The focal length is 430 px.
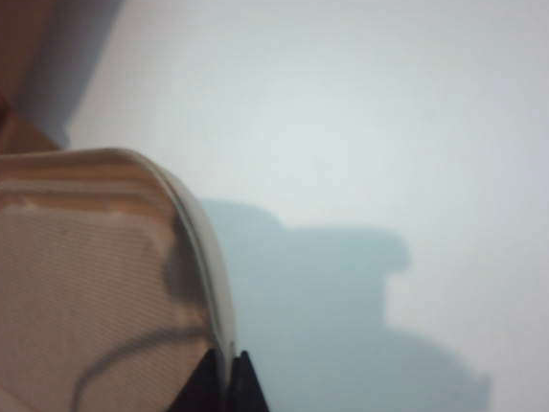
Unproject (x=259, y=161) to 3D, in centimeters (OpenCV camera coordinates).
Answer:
(-1.1, -3.3, 32.4)

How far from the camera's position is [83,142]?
34.5 centimetres

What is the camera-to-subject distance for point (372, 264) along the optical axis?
0.296 m

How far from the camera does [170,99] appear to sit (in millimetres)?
346

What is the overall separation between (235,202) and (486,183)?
6.88 inches

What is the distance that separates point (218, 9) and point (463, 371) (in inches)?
12.74

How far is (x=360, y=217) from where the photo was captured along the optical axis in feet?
1.000

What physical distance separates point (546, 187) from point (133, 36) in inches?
13.18

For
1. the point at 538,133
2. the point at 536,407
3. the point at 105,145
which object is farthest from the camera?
the point at 105,145

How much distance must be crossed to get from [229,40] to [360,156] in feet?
0.474

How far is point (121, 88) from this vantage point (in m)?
0.354

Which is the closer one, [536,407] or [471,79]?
[536,407]

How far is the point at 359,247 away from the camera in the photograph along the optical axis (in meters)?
0.300

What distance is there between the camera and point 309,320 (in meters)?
0.291

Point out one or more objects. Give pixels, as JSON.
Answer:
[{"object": "lid", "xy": [80, 286]}]

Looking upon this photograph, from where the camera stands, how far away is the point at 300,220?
0.309m

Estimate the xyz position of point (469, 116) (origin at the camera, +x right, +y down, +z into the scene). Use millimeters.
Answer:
(140, -64, 314)
